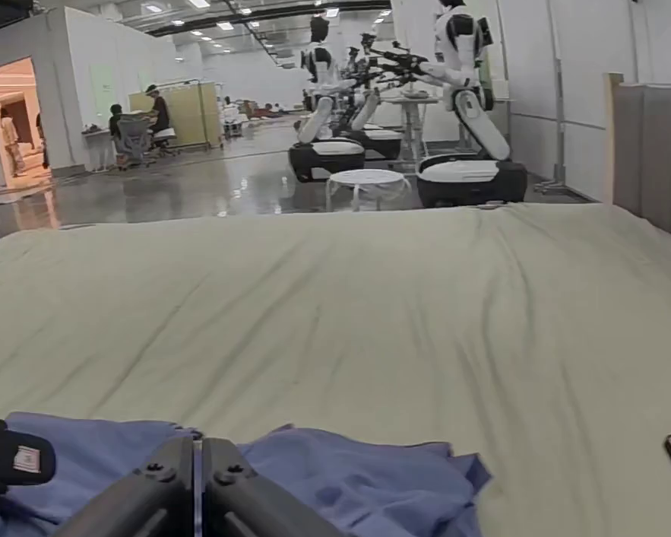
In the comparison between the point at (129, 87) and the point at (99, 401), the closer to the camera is the point at (99, 401).
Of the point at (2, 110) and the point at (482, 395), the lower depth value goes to the point at (482, 395).
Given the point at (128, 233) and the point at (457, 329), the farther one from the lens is the point at (128, 233).
